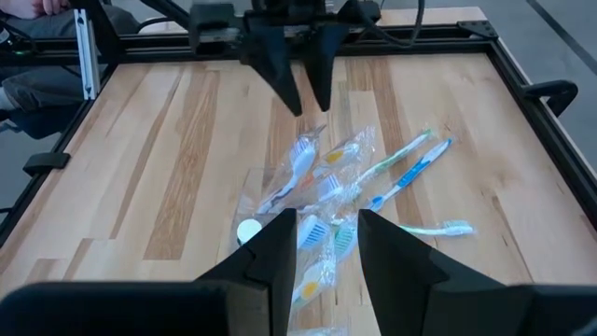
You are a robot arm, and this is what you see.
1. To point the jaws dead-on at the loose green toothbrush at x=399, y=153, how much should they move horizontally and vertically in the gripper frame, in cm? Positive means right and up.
(13.2, -7.5)
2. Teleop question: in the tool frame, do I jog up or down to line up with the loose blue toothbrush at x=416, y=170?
down
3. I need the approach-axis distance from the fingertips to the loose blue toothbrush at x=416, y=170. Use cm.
28.4
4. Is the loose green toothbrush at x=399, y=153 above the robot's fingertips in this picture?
yep
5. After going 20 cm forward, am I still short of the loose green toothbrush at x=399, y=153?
yep
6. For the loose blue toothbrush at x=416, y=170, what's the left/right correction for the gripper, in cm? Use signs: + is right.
14.7
